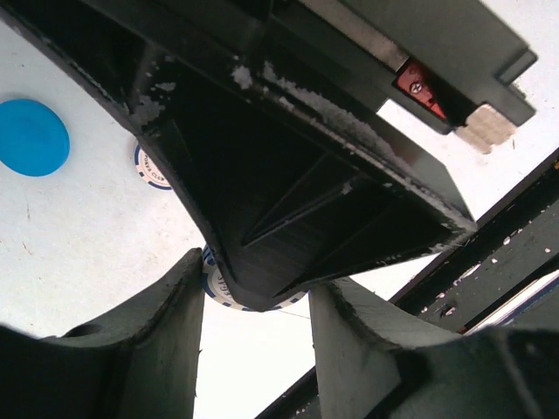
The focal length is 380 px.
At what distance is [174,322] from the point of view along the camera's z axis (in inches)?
3.28

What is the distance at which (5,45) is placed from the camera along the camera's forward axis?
21.1cm

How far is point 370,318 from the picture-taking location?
79mm

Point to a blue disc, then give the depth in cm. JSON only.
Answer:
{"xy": [27, 138], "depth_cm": 23.1}

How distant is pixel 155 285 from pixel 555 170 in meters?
0.28

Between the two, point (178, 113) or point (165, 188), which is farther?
point (165, 188)

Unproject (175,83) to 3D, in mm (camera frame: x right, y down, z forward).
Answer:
(-18, -22, 66)

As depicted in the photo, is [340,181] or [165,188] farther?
[165,188]

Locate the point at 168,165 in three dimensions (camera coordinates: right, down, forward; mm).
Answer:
(-24, -9, 80)

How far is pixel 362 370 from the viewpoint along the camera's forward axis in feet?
0.21

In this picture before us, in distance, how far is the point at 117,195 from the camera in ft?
0.83

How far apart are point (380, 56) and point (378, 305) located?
0.06 metres

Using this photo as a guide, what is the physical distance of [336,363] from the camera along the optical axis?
0.285 feet

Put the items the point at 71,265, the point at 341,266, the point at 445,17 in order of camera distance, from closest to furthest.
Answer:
the point at 445,17 → the point at 341,266 → the point at 71,265

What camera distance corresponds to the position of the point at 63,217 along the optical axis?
0.26 meters

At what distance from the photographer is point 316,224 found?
0.09 meters

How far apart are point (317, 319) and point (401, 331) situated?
49 mm

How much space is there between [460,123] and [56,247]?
0.937ft
